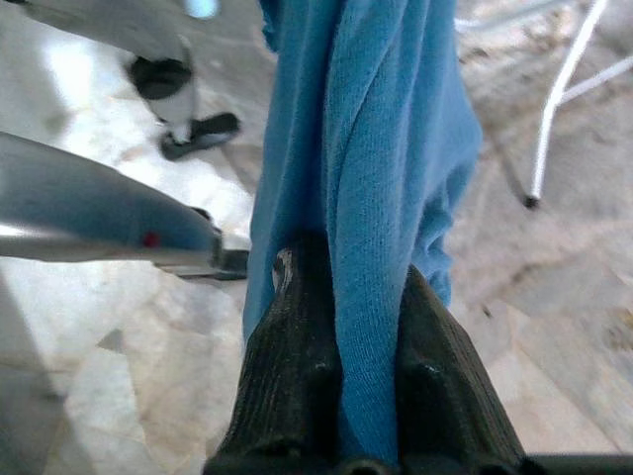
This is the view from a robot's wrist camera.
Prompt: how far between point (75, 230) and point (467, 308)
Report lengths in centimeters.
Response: Approximately 82.6 centimeters.

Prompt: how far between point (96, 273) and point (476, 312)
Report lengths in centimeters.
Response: Approximately 84.9 centimeters.

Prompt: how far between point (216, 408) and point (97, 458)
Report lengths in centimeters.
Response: Approximately 26.1 centimeters.

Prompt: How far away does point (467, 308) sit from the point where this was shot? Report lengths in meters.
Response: Looks like 0.921 meters.

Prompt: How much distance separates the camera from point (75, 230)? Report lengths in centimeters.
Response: Somewhere near 31.6 centimeters.

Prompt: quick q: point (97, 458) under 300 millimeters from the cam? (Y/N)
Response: N.

